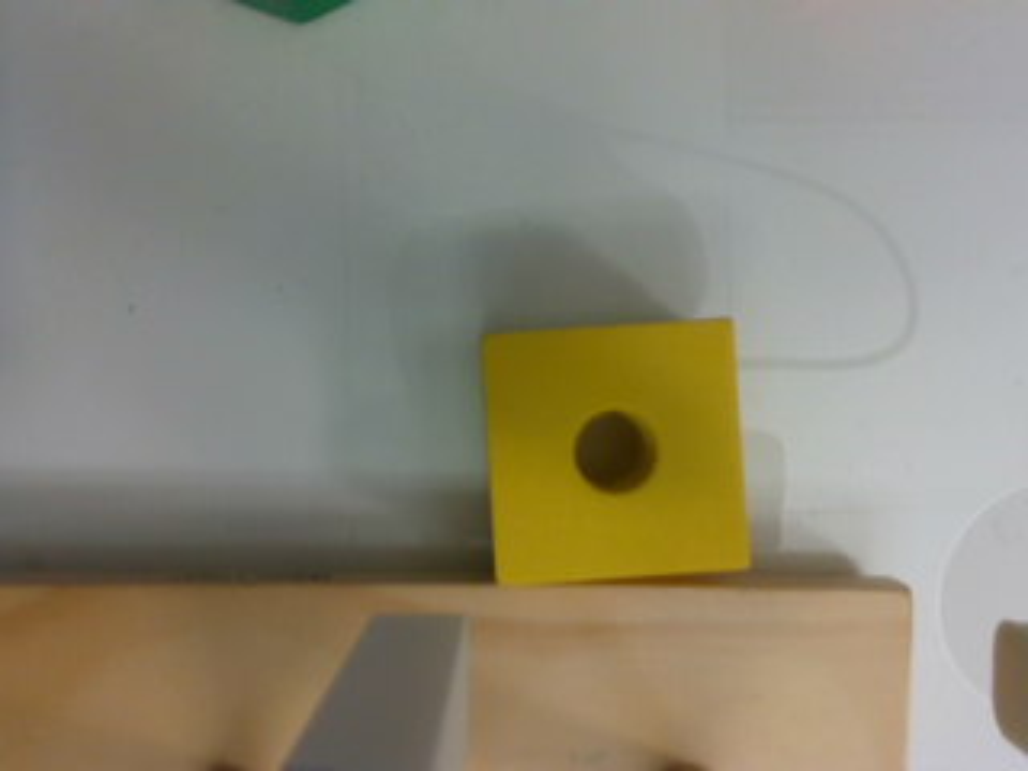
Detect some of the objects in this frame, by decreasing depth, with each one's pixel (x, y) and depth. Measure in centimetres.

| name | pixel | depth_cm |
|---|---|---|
| yellow square block | [615, 451] | 21.5 |
| wooden board | [184, 676] | 20.1 |

